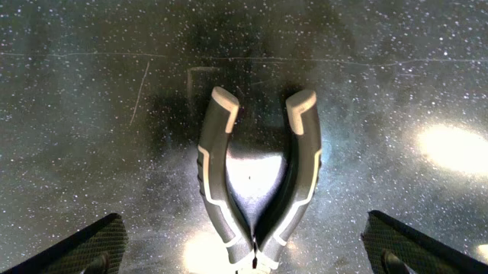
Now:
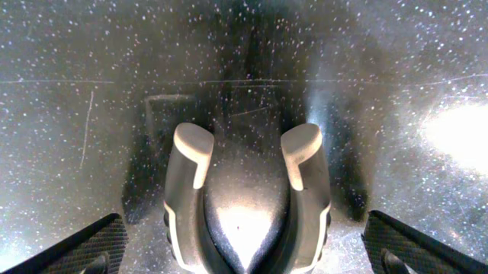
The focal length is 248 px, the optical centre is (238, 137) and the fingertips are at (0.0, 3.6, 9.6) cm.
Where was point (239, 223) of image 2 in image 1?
[251, 173]
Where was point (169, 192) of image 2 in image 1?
[206, 137]
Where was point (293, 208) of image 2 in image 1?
[294, 156]
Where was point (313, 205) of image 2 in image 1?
[310, 147]
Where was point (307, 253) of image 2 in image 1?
[305, 187]
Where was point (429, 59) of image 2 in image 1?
[386, 47]
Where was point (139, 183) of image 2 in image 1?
[175, 138]
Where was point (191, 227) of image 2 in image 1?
[220, 165]
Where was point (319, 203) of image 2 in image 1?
[314, 146]
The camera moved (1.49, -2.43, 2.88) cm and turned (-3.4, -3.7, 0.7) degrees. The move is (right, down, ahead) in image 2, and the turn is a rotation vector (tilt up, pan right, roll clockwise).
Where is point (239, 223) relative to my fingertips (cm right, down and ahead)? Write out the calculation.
In image 1: (251, 173)
Lens distortion: small
With the camera's turn undone = (251, 173) rotated by (3.4, 3.7, -0.7) degrees = (267, 158)
Disparity in y = 158 - 223 = -65 px
Pixels from centre = 158 - 137 = 21 px
Depth = (focal length * move down - pixels from centre * move ahead) / disparity = (248 * (-2.43) - 21 * 2.88) / (-65) = (-602.64 - 60.48) / (-65) = -663.12 / (-65) = 10.2 cm
Right of the camera = (x - centre x) * depth / focal length = (239 - 238) * 10.2 / 248 = 0.0 cm
Down from the camera = (y - centre y) * depth / focal length = (223 - 137) * 10.2 / 248 = 3.5 cm
From the fingertips = (right, down, depth) - fingertips = (0.0, 3.5, 10.2) - (0.0, 3.6, 9.6) = (0.0, -0.1, 0.6) cm
Would the fingertips close on that exact spot? maybe
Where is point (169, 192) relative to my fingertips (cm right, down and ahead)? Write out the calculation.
In image 1: (206, 137)
Lens distortion: small
With the camera's turn undone = (206, 137) rotated by (3.4, 3.7, -0.7) degrees = (222, 123)
Disparity in y = 123 - 192 = -69 px
Pixels from centre = 123 - 137 = -14 px
Depth = (focal length * move down - pixels from centre * move ahead) / disparity = (248 * (-2.43) - (-14) * 2.88) / (-69) = (-602.64 - (-40.32)) / (-69) = -562.32 / (-69) = 8.1 cm
Right of the camera = (x - centre x) * depth / focal length = (169 - 238) * 8.1 / 248 = -2.3 cm
Down from the camera = (y - centre y) * depth / focal length = (192 - 137) * 8.1 / 248 = 1.8 cm
From the fingertips = (right, down, depth) - fingertips = (-2.3, 1.8, 8.1) - (0.0, 3.6, 9.6) = (-2.3, -1.8, -1.5) cm
Would the fingertips close on that exact spot? no
